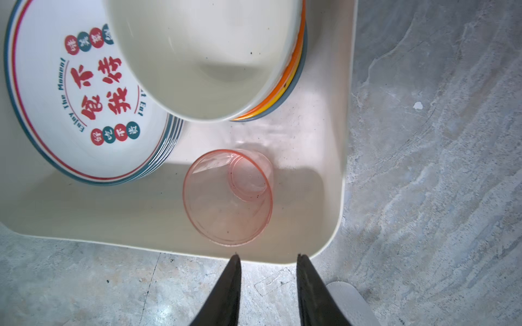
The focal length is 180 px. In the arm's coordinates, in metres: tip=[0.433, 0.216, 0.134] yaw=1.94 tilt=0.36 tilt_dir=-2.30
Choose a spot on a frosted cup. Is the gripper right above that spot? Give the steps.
Frosted cup: at (229, 178)
Spot straight below the gripper: (283, 191)
Offset right in the picture ≈ -0.066 m
Offset up in the picture ≈ 0.014 m
Picture right, in the arm's axes = (cos(yaw), sin(yaw)) = (cos(1.94), sin(1.94)) = (-0.361, 0.933)
Picture up, in the arm's axes = (-sin(yaw), cos(yaw)) = (-0.933, -0.361)
Move = offset right × picture right + offset up × picture up = -0.066 × (-0.361, 0.933) + 0.014 × (-0.933, -0.361) = (0.011, -0.067) m
New position = tip + move = (0.433, 0.216) + (0.011, -0.067) = (0.444, 0.149) m
Distance to move = √(0.011² + (-0.067)²) = 0.068 m
Lined up (within 0.02 m)? 0.068 ≥ 0.02, so no
